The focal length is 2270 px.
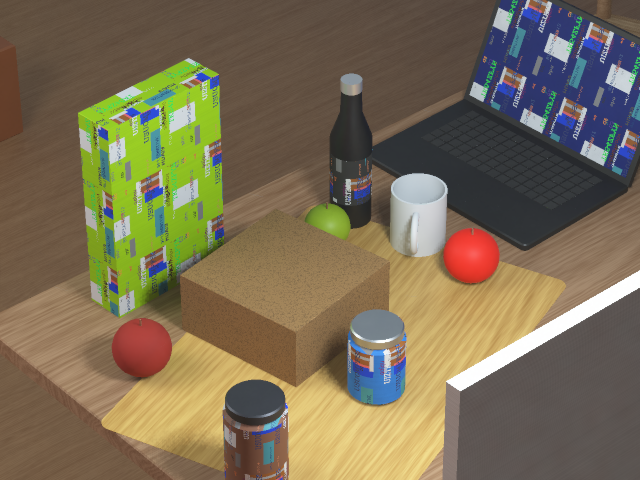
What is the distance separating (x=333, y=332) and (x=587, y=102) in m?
0.625

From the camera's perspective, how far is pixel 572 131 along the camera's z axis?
3.370m

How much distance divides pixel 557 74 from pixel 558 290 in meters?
0.413

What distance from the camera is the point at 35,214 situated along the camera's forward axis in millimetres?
4594

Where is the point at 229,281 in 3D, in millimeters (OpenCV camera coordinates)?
(-119, 54, 2983)

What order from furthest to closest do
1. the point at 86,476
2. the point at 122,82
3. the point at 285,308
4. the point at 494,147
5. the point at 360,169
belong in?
the point at 122,82 → the point at 86,476 → the point at 494,147 → the point at 360,169 → the point at 285,308

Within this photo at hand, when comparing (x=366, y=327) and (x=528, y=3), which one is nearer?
(x=366, y=327)

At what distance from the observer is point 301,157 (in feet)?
15.629

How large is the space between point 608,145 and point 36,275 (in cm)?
148.1

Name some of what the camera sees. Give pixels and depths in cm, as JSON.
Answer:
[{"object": "laptop", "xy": [533, 124], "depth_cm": 341.8}, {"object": "jar", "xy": [376, 357], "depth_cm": 286.6}]

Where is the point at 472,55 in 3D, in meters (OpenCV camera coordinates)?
(0.343, -0.415, 5.104)

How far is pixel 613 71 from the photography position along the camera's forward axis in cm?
331.7

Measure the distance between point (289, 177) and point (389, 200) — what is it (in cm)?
15.8

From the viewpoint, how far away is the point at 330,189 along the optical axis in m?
3.227

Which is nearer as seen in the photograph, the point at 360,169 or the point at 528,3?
the point at 360,169

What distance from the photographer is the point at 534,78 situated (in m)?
3.414

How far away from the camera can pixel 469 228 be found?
10.253ft

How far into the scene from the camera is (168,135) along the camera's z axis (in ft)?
9.793
